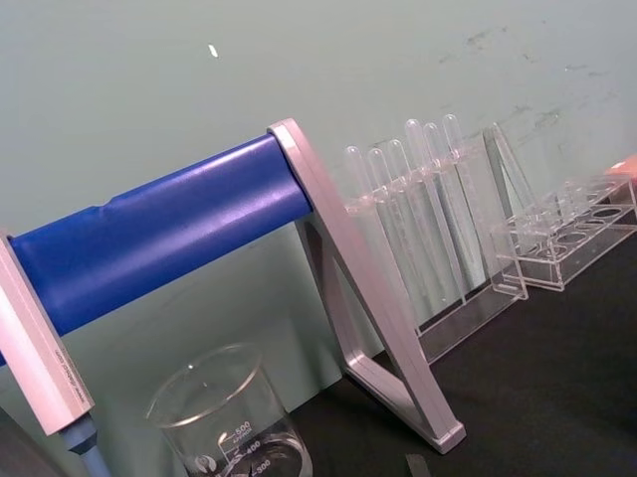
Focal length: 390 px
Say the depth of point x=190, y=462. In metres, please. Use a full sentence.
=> The distance from the camera to point x=190, y=462 is 0.305 m.
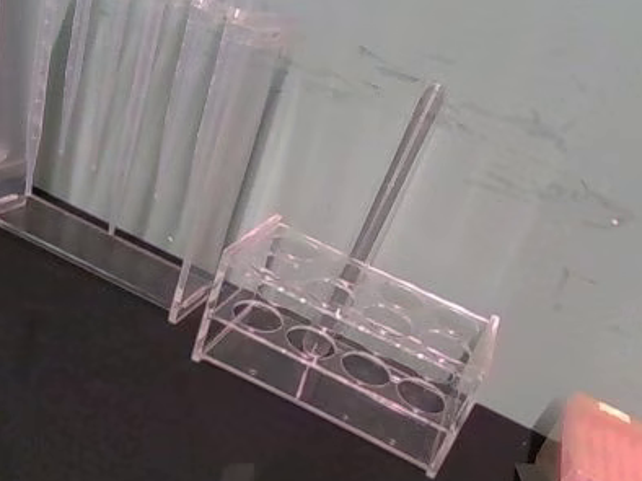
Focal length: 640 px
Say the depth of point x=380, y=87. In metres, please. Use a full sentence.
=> The distance from the camera to point x=380, y=87 is 0.388 m.
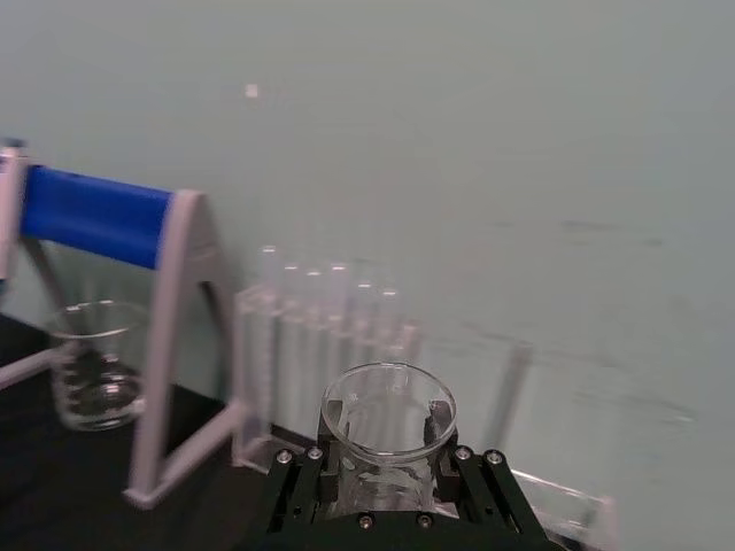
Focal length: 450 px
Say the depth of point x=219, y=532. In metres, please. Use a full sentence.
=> The distance from the camera to point x=219, y=532 is 0.383 m.
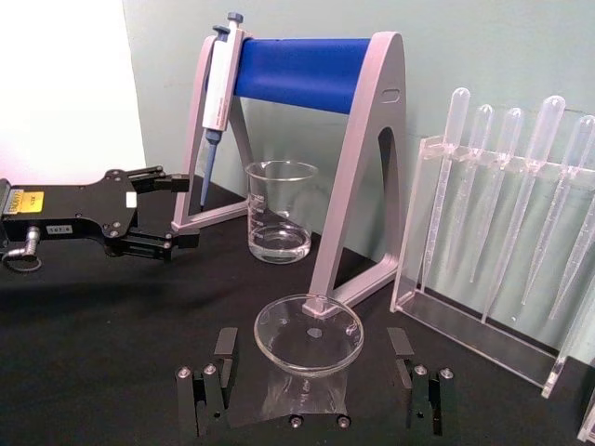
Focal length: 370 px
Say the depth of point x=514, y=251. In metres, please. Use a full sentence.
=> The distance from the camera to point x=514, y=251 is 0.361 m.
